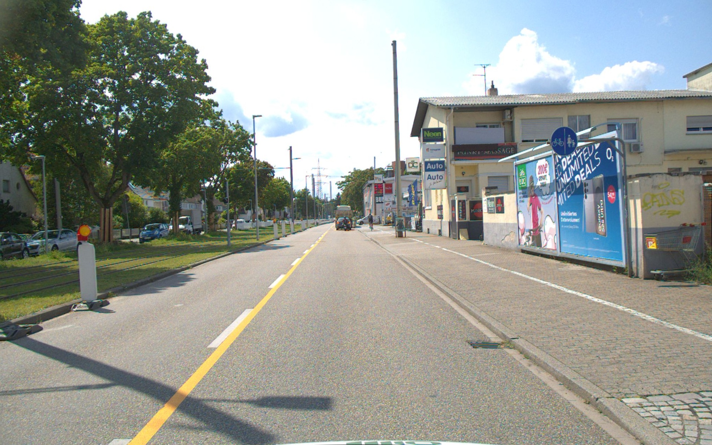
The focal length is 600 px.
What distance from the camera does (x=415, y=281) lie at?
14.4 metres

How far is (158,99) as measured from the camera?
35.4 meters

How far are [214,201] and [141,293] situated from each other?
60867 mm

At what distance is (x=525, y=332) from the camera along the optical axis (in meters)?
7.93

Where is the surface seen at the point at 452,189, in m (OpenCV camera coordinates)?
(5.20, -1.60, 34.23)

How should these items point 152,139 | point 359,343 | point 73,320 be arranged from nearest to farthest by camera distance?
point 359,343, point 73,320, point 152,139

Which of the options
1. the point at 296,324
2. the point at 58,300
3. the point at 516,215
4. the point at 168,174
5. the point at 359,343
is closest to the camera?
the point at 359,343

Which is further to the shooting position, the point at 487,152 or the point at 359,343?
the point at 487,152

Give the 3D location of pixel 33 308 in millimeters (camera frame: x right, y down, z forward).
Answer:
(-6029, 1568, 10983)

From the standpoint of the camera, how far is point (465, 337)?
7.88m

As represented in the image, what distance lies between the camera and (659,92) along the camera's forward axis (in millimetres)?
38858

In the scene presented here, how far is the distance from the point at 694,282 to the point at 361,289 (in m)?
6.42

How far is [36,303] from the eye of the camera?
38.7 ft

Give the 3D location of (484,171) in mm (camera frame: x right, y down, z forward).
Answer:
(6996, -2612, 34286)

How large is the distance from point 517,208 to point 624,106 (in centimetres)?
1918

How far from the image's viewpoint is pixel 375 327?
849 centimetres

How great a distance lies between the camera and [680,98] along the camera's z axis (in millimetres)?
34978

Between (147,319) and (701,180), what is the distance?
11.1 m

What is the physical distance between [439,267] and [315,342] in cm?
1010

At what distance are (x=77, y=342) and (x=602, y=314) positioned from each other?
7350mm

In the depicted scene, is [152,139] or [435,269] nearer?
[435,269]

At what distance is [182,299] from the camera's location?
1196cm

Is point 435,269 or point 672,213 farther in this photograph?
point 435,269
